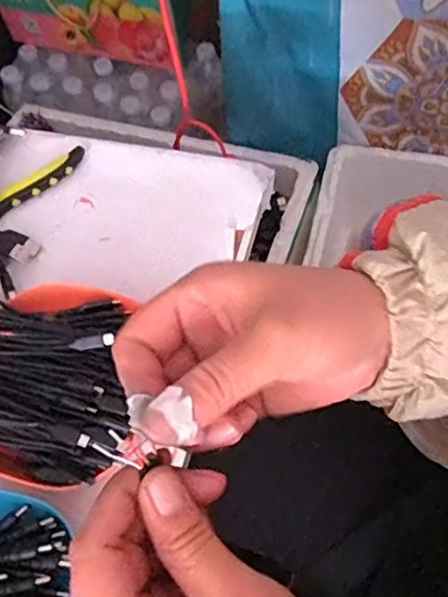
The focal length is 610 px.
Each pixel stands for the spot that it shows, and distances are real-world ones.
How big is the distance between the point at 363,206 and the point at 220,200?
503 millimetres

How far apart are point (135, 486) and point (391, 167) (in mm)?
785

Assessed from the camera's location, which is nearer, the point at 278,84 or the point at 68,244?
the point at 68,244

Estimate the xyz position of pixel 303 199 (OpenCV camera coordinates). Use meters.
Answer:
(0.117, -0.144, 0.877)

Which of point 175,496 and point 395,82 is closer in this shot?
point 175,496

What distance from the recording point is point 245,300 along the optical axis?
251 mm

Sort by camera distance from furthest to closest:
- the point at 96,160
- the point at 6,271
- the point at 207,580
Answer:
the point at 96,160 → the point at 6,271 → the point at 207,580

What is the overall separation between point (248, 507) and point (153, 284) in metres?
0.21

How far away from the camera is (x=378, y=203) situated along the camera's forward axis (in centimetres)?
95.0

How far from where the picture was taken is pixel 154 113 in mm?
984

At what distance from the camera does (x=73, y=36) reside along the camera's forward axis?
3.390 feet

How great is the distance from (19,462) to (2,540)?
50mm

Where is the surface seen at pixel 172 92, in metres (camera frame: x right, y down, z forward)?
(-0.086, -0.356, 1.057)

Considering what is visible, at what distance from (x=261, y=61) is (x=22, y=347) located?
582 millimetres

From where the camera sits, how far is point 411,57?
76.0 centimetres

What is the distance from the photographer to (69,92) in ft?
3.40

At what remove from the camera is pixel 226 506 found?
1.791 feet

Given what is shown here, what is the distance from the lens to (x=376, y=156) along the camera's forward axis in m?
0.91

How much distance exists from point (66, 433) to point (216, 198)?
229mm

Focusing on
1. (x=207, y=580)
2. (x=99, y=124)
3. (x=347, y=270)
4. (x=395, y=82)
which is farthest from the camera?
(x=99, y=124)

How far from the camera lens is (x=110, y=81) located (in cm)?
106.4

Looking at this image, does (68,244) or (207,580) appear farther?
(68,244)

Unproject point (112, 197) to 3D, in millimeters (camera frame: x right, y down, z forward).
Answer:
(-94, -88, 539)
